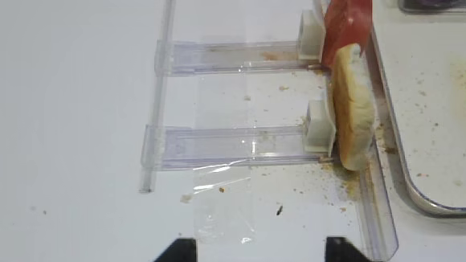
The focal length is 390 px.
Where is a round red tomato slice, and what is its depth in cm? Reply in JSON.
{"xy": [347, 16], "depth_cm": 30.9}
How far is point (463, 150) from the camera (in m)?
0.316
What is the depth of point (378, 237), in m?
0.284
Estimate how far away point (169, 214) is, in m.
0.296
